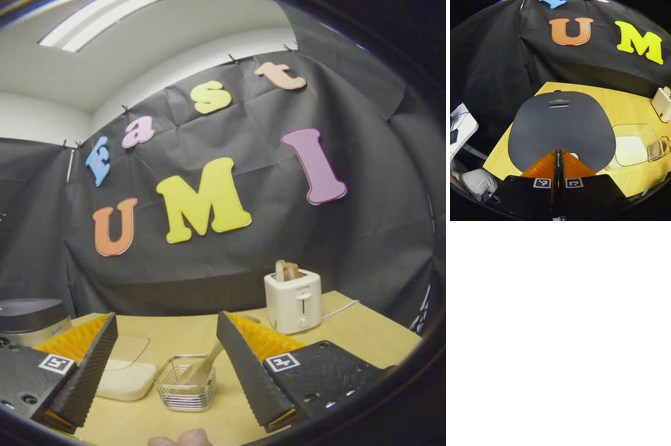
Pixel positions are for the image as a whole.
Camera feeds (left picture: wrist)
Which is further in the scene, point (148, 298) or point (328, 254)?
point (148, 298)

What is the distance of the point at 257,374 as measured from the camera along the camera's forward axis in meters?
0.069

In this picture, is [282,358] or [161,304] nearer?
[282,358]

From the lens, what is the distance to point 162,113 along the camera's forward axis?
97.6 cm

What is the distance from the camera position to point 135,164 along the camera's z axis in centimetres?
96.7

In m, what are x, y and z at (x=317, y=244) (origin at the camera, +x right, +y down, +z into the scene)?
(0.336, 0.071, 0.650)

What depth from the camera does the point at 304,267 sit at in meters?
0.657

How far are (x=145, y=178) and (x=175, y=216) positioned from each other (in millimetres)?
295

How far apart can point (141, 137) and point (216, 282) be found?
93.1 centimetres

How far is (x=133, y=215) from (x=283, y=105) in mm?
897

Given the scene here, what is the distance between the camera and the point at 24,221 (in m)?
0.816

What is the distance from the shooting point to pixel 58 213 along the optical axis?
1.059 metres

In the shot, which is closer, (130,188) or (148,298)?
(148,298)

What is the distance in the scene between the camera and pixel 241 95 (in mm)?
785

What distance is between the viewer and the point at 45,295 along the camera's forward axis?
0.785 metres

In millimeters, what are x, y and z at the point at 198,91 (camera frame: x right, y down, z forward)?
(-59, -788, 875)

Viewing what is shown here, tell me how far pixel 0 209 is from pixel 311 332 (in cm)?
161.5
